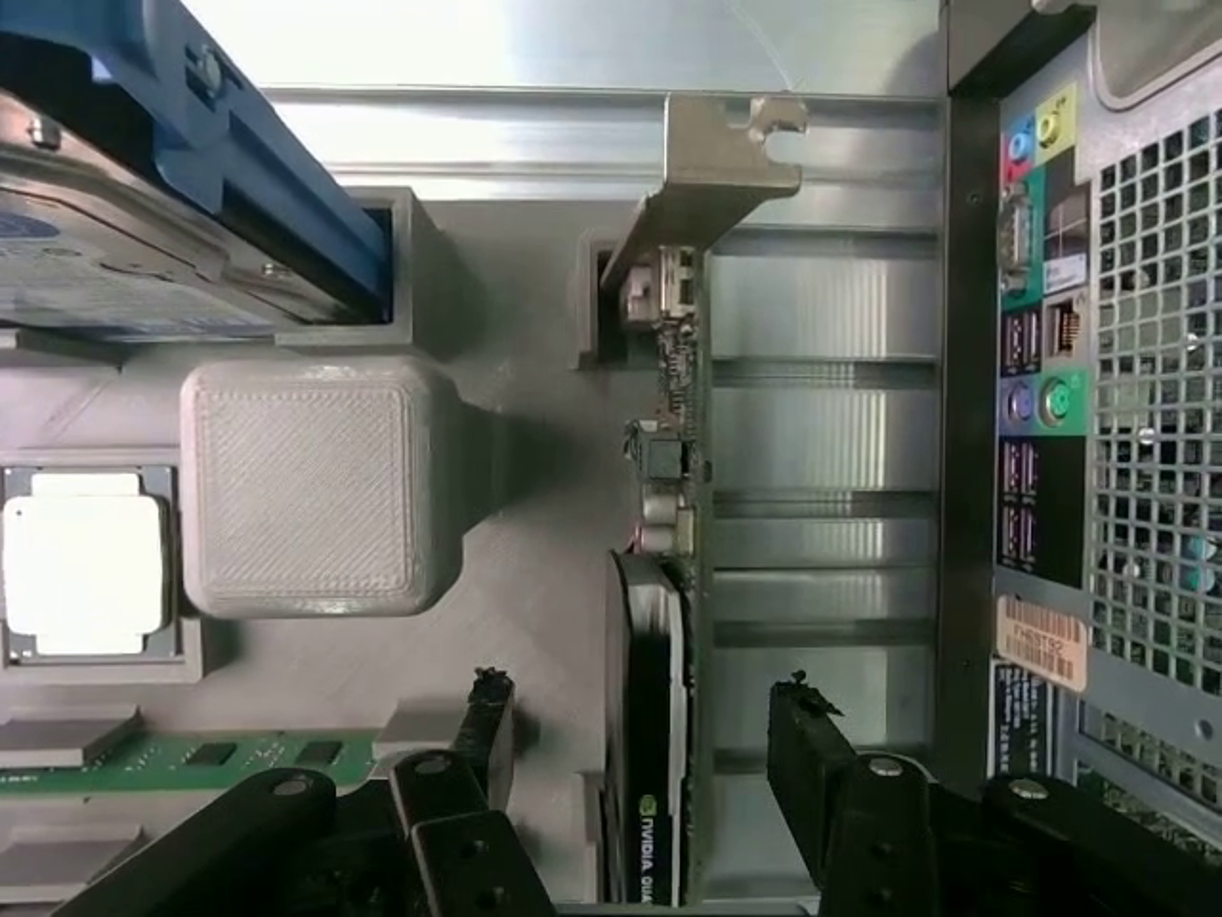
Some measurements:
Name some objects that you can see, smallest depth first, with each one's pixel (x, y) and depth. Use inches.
gray plastic block: [325, 488]; 3.2 in
gray plastic block: [65, 736]; 7.9 in
gray plastic block: [39, 866]; 8.0 in
gray plastic block: [411, 728]; 8.2 in

